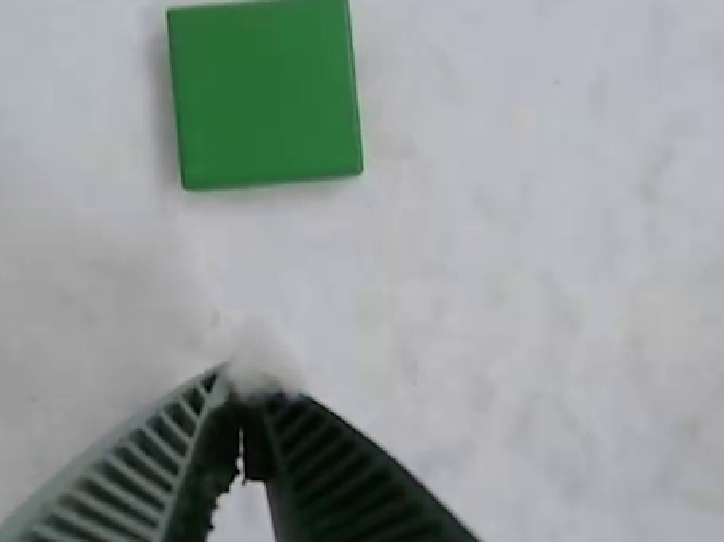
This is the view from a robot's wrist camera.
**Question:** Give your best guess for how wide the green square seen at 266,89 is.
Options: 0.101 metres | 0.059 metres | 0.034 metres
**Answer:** 0.034 metres

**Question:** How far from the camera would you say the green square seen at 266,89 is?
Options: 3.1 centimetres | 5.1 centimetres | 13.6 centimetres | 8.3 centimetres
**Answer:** 13.6 centimetres

